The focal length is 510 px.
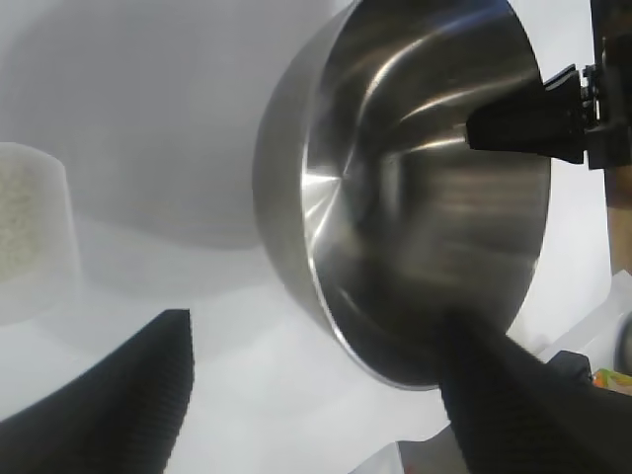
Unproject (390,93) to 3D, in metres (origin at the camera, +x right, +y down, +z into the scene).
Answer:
(0.040, -0.077, 0.300)

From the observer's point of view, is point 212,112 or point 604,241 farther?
point 604,241

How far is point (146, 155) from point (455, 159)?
0.188 metres

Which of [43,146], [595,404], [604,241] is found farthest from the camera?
[604,241]

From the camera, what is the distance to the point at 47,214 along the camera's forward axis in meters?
0.283

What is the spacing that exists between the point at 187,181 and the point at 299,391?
0.186 m

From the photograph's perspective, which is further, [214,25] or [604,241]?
[604,241]

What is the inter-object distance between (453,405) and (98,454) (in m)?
0.074

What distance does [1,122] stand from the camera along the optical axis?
0.880 ft

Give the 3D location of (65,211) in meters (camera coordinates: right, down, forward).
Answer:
(-0.144, -0.007, 0.289)

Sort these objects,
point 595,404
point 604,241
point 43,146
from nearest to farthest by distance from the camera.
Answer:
1. point 595,404
2. point 43,146
3. point 604,241

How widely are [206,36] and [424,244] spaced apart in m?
0.193

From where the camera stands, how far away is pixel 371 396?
0.448 meters

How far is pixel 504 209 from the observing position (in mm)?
309

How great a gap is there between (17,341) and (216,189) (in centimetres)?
14.4

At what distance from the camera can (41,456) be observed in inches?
2.45

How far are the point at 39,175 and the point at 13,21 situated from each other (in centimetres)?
8.2

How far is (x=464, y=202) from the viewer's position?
1.037 ft

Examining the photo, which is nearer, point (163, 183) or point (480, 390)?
point (480, 390)

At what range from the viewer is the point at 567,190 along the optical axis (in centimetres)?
62.5

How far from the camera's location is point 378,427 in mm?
455

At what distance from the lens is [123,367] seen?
9.0 centimetres

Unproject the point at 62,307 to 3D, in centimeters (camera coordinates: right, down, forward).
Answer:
(-14.8, 4.8, 29.3)
